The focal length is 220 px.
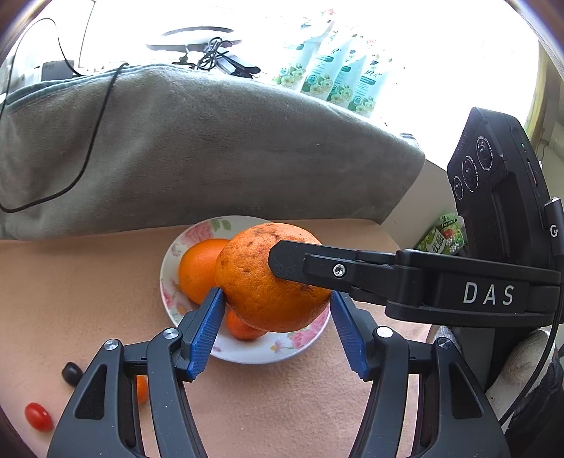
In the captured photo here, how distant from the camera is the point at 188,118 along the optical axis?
15.8 cm

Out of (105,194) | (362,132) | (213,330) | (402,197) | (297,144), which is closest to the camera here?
(213,330)

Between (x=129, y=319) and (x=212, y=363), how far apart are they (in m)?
0.091

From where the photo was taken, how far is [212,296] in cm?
10.6

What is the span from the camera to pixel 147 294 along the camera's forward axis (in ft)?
0.612

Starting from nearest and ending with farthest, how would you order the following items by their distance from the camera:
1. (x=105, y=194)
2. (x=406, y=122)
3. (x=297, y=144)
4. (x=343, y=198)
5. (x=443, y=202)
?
1. (x=105, y=194)
2. (x=297, y=144)
3. (x=343, y=198)
4. (x=443, y=202)
5. (x=406, y=122)

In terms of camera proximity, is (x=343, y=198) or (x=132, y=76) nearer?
(x=132, y=76)

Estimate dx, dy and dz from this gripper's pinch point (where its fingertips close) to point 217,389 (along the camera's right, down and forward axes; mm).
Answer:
(-52, 99, 15)

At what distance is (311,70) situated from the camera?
0.345 meters

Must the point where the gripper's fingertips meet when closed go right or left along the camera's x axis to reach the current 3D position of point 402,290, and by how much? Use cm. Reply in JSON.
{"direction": "right", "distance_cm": 3.6}

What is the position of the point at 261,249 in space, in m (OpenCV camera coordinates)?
(-0.009, 0.008, 0.116)

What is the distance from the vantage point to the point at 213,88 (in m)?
0.158

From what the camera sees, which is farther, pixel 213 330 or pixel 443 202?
pixel 443 202

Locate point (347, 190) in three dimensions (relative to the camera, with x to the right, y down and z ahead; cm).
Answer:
(10.8, -6.9, 32.3)

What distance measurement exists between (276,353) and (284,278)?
0.102m

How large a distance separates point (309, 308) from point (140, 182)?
0.184 metres

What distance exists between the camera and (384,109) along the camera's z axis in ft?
3.628

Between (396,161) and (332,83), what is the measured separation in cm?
20.5

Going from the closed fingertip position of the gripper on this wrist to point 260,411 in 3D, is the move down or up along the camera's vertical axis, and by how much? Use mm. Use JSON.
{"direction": "down", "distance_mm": 118}

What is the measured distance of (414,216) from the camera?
515 mm

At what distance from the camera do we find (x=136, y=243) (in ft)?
0.705

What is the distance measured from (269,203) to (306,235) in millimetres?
163

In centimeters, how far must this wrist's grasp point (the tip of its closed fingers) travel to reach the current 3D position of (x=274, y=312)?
2.4

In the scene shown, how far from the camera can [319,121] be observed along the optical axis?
0.219 meters

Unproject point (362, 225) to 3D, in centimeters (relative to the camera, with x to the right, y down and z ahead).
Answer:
(16.3, -1.7, 39.7)

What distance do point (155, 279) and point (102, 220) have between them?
0.298ft

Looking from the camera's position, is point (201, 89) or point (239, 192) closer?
point (201, 89)
